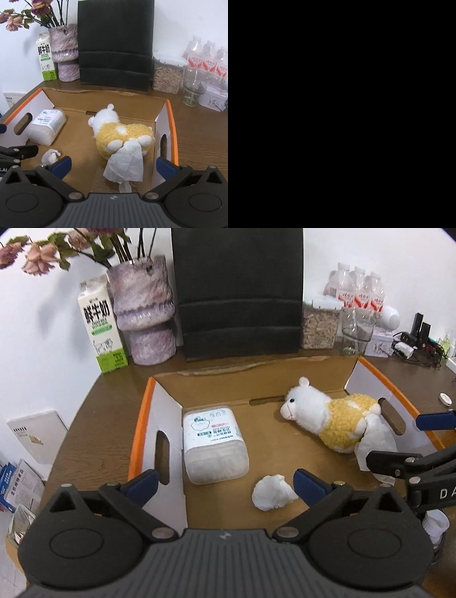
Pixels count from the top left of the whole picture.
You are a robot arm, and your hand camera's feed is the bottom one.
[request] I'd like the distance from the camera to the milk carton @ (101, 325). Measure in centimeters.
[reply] roughly 38.2 centimeters
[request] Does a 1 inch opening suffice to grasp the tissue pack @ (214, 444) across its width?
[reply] no
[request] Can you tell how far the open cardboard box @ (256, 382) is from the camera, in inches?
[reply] roughly 12.1 inches
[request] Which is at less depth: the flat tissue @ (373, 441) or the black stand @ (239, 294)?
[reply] the flat tissue
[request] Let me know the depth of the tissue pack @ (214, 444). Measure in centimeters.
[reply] roughly 21.7 centimeters
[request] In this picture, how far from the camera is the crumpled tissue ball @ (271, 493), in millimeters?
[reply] roughly 196 millimeters
